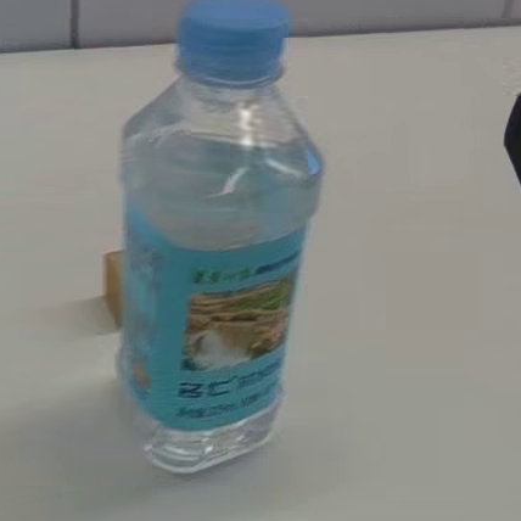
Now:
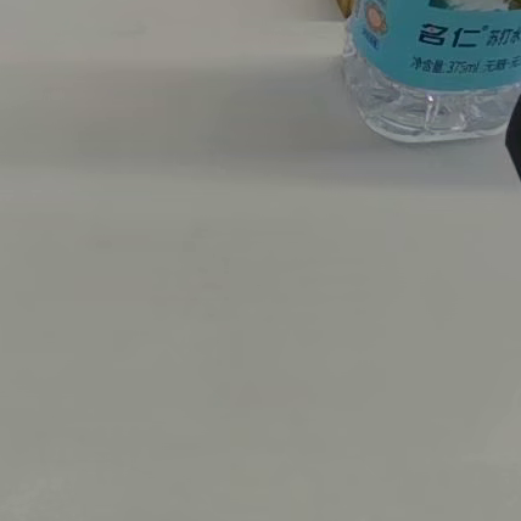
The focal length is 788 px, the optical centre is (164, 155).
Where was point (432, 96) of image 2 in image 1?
[201, 436]
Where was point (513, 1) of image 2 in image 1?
[252, 353]
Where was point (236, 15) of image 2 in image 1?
[15, 340]
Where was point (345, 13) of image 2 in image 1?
[117, 321]
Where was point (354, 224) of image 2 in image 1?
out of view
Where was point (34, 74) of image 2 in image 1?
out of view
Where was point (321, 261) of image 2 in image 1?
out of view
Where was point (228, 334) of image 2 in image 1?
out of view
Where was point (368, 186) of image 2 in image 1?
out of view
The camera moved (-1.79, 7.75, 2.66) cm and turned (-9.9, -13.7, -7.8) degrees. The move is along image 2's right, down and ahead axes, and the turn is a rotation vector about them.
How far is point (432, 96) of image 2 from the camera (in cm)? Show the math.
Match in image 1: (201, 436)
Lens distortion: small
With the camera's turn undone = (201, 436) rotated by (9.9, 13.7, 7.8) degrees = (360, 312)
Shift in y = 312 − 96 = 216 px
Pixels from centre = 312 − 155 = 157 px
Depth = (focal length × move down − pixels from centre × move ahead) / shift = (788 × 7.75 − 157 × 2.66) / 216 = (6107 − 417.62) / 216 = 5689.38 / 216 = 26.3 cm
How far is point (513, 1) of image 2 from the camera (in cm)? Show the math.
Match in image 1: (252, 353)
Lens distortion: small
With the camera's turn undone = (252, 353) rotated by (9.9, 13.7, 7.8) degrees = (426, 243)
Shift in y = 243 − 1 = 242 px
Pixels from centre = 243 − 155 = 88 px
Depth = (focal length × move down − pixels from centre × move ahead) / shift = (788 × 7.75 − 88 × 2.66) / 242 = (6107 − 234.08) / 242 = 5872.92 / 242 = 24.3 cm
